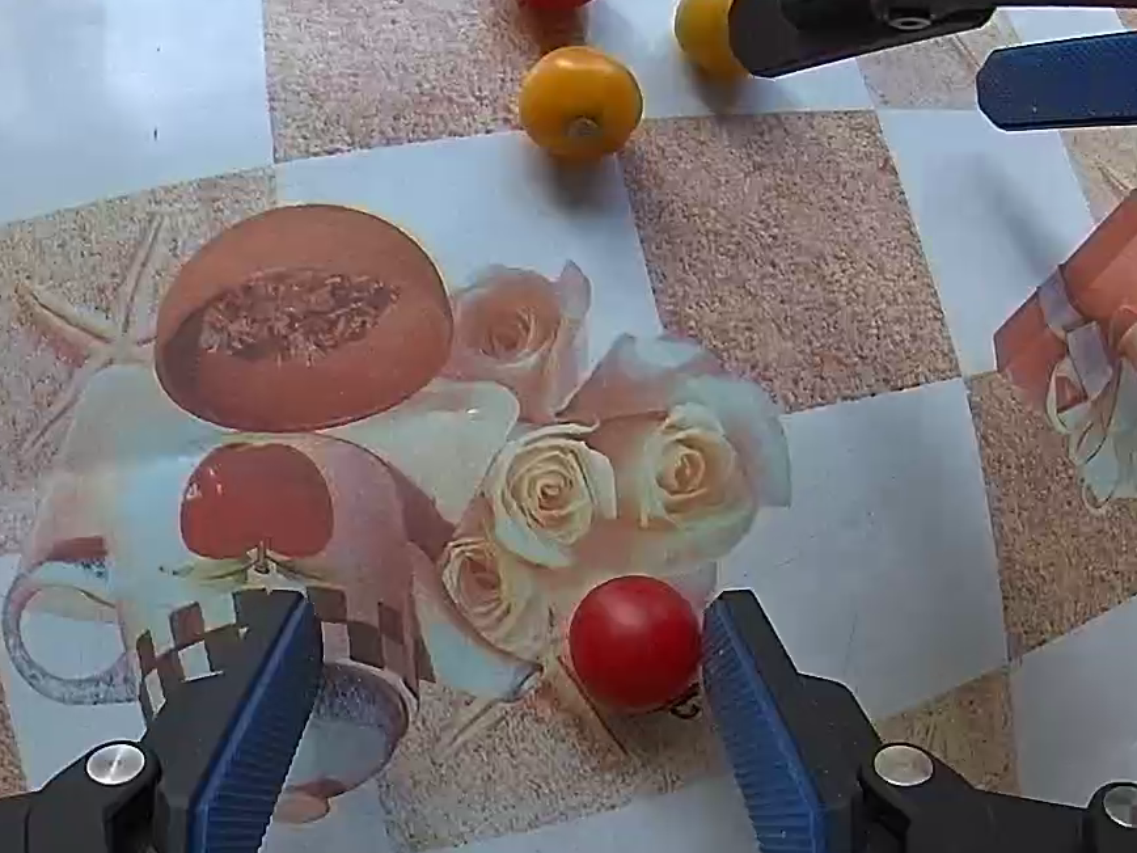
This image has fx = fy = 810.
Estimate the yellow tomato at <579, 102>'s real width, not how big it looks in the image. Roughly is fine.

21 mm

